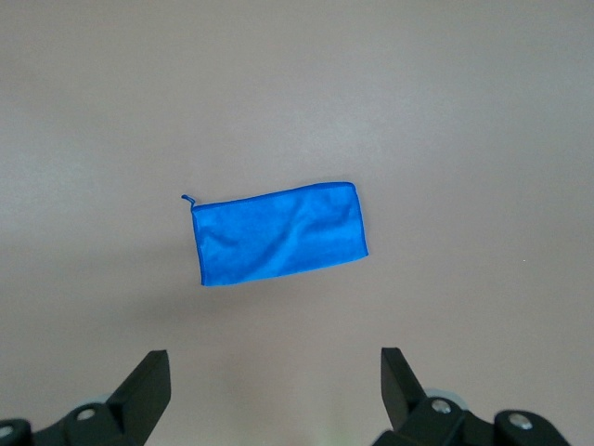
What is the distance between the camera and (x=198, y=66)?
1.958ft

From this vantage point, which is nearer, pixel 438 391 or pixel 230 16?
pixel 230 16

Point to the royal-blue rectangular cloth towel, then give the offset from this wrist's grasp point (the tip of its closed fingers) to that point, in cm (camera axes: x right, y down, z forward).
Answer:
[279, 231], offset (-2.3, -4.7, 46.7)

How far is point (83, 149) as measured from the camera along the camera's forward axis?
0.611 metres

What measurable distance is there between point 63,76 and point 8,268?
1.154 ft

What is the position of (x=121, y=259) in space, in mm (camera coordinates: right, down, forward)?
(-317, 63, 636)

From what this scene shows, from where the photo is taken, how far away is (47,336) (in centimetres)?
65.2

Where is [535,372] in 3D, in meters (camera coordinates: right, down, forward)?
(0.449, 0.280, 0.674)

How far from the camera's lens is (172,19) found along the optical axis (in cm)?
58.7

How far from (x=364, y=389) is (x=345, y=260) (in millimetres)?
253

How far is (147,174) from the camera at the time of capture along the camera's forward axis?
619 millimetres

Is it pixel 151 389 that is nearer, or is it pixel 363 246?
pixel 151 389

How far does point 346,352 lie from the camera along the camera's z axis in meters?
0.664

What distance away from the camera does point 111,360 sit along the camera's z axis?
659mm

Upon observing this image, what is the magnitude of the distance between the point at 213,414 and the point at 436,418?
0.683 meters

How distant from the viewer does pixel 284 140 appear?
61.4 centimetres

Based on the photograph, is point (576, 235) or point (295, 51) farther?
point (576, 235)

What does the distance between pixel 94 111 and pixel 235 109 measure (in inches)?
9.42
